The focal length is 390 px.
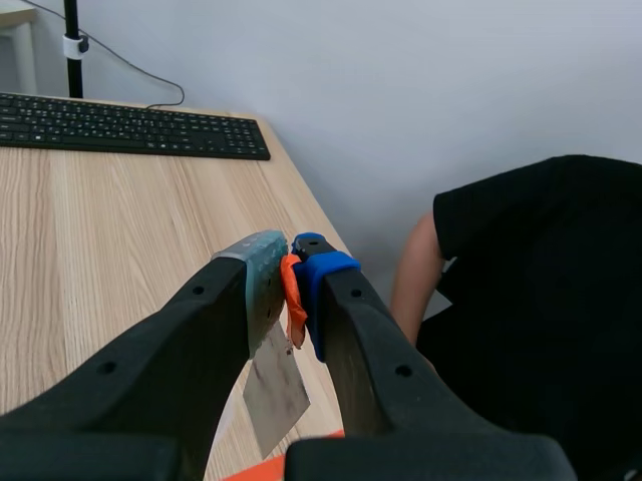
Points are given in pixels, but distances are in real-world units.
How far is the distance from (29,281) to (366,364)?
19.11 inches

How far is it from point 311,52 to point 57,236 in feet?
1.761

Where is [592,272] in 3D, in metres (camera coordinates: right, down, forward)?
(0.373, 0.048, 0.546)

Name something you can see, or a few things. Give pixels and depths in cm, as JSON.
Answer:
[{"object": "plain light wall", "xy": [401, 81], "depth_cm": 74.1}]

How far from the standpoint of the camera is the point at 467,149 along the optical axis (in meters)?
0.790

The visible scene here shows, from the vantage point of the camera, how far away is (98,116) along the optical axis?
0.631m

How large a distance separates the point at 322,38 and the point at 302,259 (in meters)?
0.718

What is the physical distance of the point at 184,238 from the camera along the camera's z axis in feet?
1.774

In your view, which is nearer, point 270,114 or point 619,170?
point 619,170

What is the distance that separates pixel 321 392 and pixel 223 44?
0.676m

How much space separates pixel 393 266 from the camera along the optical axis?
1009 mm

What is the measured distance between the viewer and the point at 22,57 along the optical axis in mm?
865

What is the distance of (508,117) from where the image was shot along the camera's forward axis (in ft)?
2.415

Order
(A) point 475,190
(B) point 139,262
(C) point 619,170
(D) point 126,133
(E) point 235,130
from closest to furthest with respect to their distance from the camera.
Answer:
1. (B) point 139,262
2. (C) point 619,170
3. (D) point 126,133
4. (A) point 475,190
5. (E) point 235,130

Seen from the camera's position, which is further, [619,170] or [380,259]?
[380,259]

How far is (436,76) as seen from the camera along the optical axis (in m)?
0.721

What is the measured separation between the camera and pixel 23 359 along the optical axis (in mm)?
368

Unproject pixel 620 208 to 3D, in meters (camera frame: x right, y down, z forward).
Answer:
(0.409, -0.041, 0.539)
